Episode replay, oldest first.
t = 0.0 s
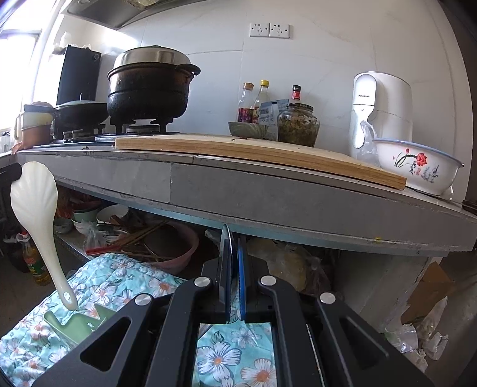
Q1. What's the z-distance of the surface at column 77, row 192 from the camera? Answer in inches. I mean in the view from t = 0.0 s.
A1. The surface at column 77, row 192 sits about 31.7 in away.

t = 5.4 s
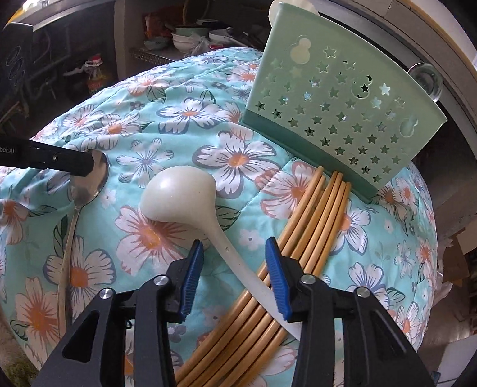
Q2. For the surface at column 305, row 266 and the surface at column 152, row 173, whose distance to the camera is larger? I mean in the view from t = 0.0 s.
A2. The surface at column 305, row 266 is deeper.

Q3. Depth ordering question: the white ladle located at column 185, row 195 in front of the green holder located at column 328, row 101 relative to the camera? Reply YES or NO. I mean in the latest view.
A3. YES

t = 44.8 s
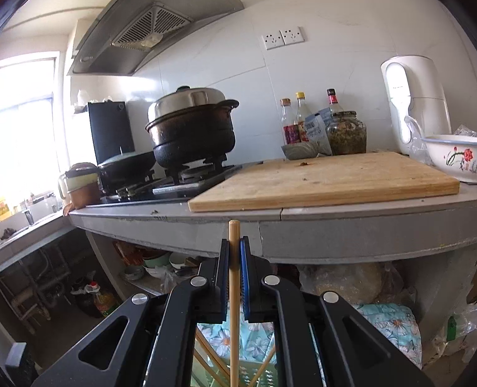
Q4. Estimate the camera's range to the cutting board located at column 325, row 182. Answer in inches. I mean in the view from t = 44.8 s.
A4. Close to 10.2 in.

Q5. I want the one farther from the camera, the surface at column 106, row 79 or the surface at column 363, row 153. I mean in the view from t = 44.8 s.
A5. The more distant is the surface at column 106, row 79.

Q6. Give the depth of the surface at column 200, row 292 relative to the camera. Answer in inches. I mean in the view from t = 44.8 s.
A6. Estimated at 2.9 in.

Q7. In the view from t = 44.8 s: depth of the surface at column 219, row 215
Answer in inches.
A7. That's 11.1 in.

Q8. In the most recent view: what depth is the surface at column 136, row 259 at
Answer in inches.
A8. It's 34.4 in away.

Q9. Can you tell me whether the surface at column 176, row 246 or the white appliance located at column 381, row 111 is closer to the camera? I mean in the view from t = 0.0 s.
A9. The white appliance located at column 381, row 111 is nearer.

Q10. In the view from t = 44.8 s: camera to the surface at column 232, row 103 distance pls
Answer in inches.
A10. Looks like 19.1 in.

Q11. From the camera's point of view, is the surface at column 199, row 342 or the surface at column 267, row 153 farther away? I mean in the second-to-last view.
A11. That would be the surface at column 267, row 153.

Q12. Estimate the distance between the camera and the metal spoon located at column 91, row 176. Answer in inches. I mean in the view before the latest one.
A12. Around 5.1 in.

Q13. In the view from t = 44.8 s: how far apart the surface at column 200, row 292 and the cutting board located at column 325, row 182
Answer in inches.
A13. roughly 9.6 in

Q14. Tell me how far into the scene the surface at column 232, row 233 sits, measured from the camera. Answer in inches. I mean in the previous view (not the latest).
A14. The surface at column 232, row 233 sits about 5.4 in away.

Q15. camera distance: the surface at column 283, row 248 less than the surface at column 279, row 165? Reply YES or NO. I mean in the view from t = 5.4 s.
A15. YES

